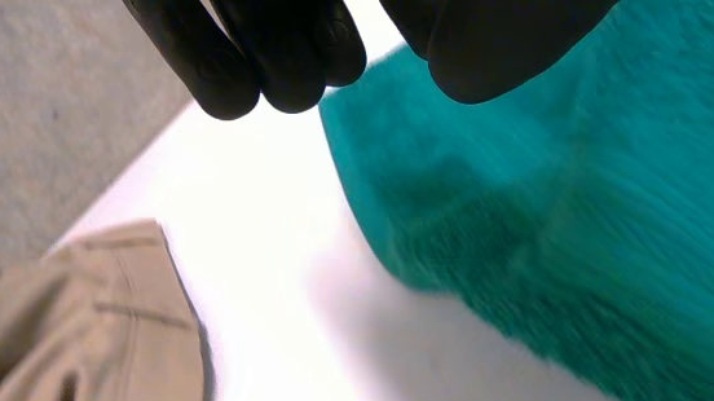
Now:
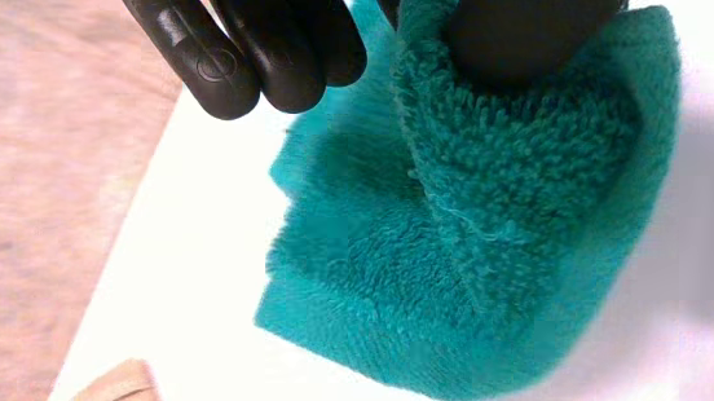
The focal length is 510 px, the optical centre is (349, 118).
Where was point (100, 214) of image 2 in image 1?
[138, 119]
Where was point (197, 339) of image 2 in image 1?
[214, 216]
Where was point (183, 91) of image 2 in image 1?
hidden
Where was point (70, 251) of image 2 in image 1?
[103, 141]
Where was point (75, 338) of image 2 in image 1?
[79, 216]
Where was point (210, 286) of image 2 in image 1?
[236, 182]
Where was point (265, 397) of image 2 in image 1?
[271, 252]
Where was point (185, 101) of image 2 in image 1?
hidden
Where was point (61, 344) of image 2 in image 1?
[66, 216]
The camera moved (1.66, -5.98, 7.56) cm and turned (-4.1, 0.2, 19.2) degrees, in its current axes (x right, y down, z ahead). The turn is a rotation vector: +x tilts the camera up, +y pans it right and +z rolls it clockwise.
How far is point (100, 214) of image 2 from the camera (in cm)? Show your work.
Match in image 1: (138, 119)
Lens distortion: small
Corrected for the turn = (138, 119) rotated by (4.1, -0.2, -19.2) degrees = (142, 153)
Disparity in y = 153 - 214 = -61 px
Pixels from centre = 153 - 118 = 35 px
Depth = (focal length * move down - pixels from centre * move ahead) / disparity = (510 * (-5.98) - 35 * 7.56) / (-61) = (-3049.8 - 264.6) / (-61) = -3314.4 / (-61) = 54.3 cm
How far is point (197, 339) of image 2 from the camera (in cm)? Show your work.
Match in image 1: (214, 216)
Lens distortion: small
Corrected for the turn = (214, 216) rotated by (4.1, -0.2, -19.2) degrees = (247, 218)
Disparity in y = 218 - 339 = -121 px
Pixels from centre = 218 - 118 = 100 px
Depth = (focal length * move down - pixels from centre * move ahead) / disparity = (510 * (-5.98) - 100 * 7.56) / (-121) = (-3049.8 - 756) / (-121) = -3805.8 / (-121) = 31.5 cm
